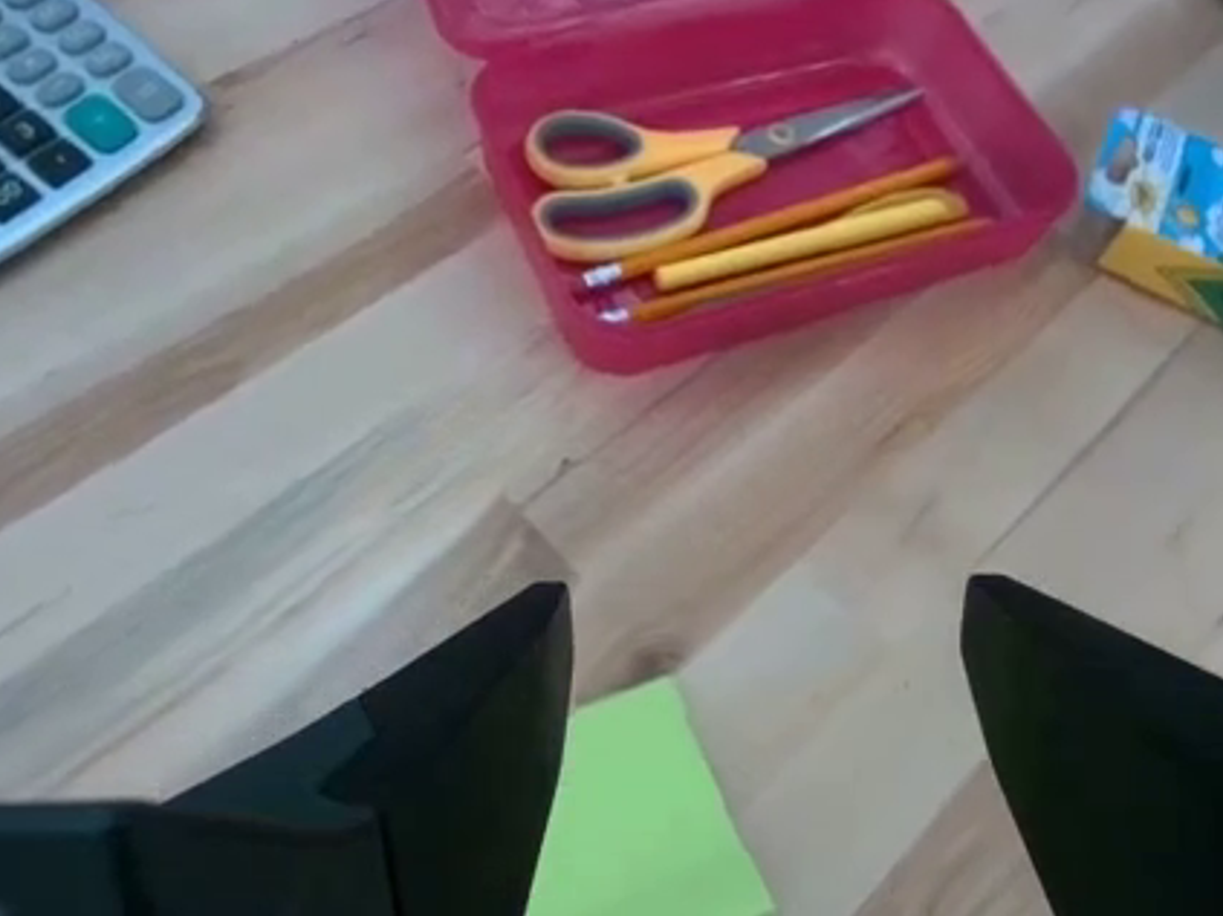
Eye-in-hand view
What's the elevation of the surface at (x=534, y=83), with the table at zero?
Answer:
1.5 cm.
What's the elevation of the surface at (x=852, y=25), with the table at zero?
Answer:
2.0 cm.
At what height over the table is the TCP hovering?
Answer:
19.8 cm.
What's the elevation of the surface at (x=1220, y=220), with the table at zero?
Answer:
3.2 cm.
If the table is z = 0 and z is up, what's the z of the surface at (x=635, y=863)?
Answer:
1.5 cm.
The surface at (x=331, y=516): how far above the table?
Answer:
0.0 cm.
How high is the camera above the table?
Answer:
30.2 cm.
